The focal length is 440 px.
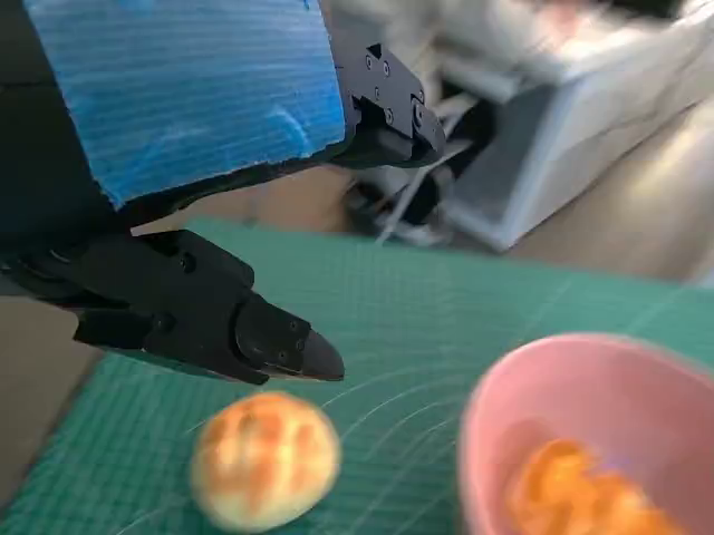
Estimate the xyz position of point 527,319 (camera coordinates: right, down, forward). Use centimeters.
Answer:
(15.8, 4.5, 40.2)

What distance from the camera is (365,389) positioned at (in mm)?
320

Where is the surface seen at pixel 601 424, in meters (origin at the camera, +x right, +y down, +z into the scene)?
(0.162, 0.101, 0.284)

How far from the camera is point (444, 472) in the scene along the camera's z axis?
283mm

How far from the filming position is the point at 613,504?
0.700 feet

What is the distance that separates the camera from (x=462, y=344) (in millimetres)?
367

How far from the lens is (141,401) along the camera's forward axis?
28.6cm

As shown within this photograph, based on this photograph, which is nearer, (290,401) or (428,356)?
(290,401)

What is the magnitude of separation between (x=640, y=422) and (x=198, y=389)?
0.958 ft

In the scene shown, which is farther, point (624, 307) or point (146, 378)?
point (624, 307)

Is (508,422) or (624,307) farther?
(624,307)

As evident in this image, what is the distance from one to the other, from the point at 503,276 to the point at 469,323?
0.09 meters

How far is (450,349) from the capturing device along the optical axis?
361 mm

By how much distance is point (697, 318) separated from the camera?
0.44m

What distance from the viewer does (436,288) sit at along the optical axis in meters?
0.42

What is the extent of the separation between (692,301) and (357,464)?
0.41m

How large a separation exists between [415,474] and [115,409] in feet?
0.65

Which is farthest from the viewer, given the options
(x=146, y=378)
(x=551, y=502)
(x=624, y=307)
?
(x=624, y=307)

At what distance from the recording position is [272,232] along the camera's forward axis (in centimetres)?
44.1

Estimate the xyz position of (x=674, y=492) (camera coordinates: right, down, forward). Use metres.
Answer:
(0.193, 0.135, 0.263)

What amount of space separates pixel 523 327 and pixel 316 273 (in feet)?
0.64

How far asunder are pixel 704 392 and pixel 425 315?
0.20 metres

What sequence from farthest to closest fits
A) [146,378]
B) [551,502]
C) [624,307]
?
[624,307] > [146,378] > [551,502]
